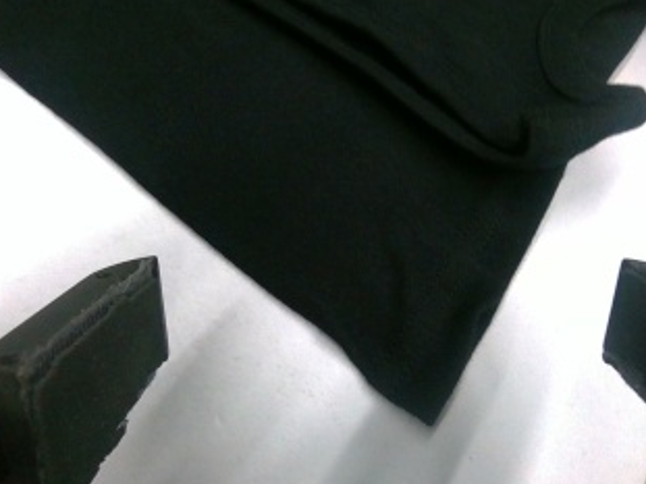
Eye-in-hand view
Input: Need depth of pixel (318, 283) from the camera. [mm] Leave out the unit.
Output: 122
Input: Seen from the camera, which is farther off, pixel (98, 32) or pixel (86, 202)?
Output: pixel (98, 32)
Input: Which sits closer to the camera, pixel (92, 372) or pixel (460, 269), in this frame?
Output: pixel (92, 372)
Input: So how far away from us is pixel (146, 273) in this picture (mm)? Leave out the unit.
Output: 80
